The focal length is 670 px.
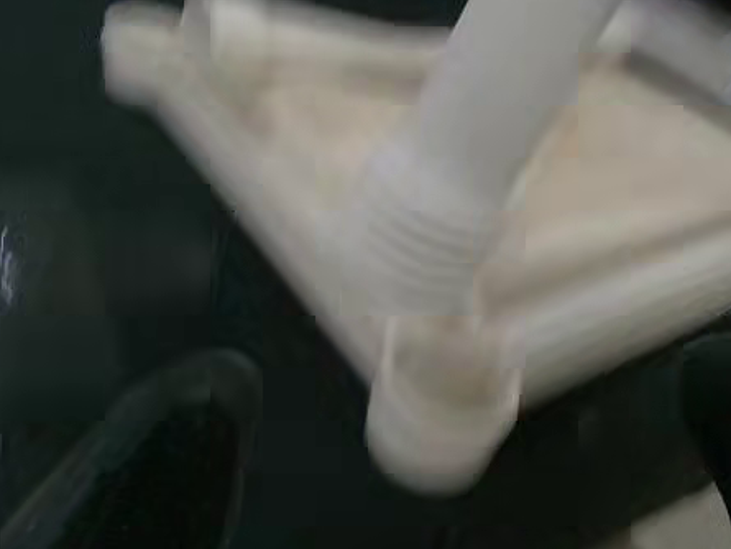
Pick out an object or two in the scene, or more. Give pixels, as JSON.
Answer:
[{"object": "socket", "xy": [445, 406]}]

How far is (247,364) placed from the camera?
0.322 ft

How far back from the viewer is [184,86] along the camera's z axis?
16.30 inches

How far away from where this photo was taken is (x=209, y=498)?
0.083 meters

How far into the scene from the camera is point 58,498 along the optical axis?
0.067 m

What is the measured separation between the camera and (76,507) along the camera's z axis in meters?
0.065

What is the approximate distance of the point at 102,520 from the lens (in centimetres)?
6.4

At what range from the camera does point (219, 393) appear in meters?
0.086

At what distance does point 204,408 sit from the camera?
82 mm
